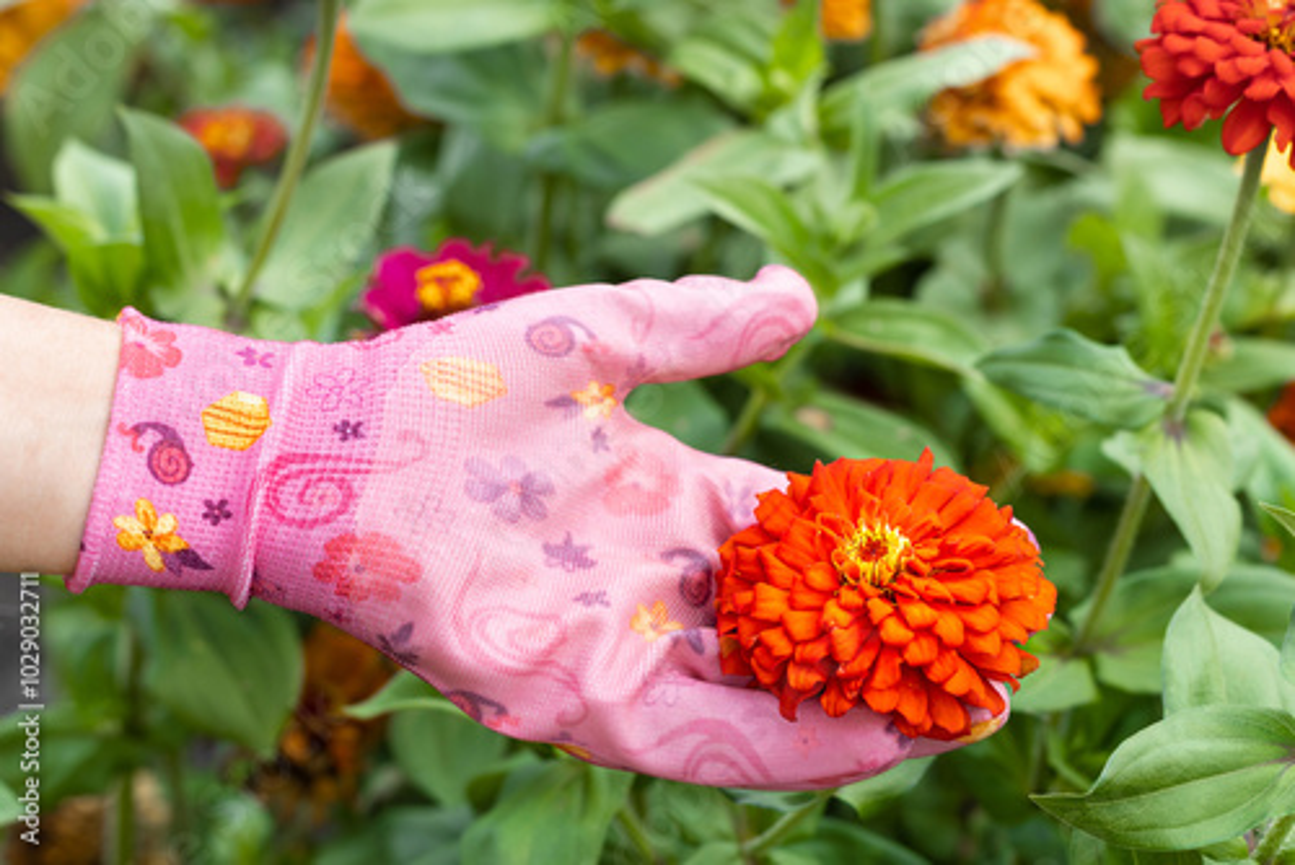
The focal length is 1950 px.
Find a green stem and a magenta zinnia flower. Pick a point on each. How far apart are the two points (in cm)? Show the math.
Green stem: pixel (1182, 392), depth ≈ 49.1 cm
Magenta zinnia flower: pixel (444, 283), depth ≈ 50.2 cm
Gap in the image plane ≈ 18.9 cm
Depth gap = 50.2 - 49.1 = 1.1 cm
Distance = √(gap in the image plane² + depth gap²) = √(18.9² + 1.1²) = 18.9 cm
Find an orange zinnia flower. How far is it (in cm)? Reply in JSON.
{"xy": [884, 594], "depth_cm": 41.3}
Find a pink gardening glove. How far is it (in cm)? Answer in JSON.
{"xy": [483, 516], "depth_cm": 44.6}
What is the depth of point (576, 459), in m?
0.457
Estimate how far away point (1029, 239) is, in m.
0.725
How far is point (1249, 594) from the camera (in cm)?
51.7
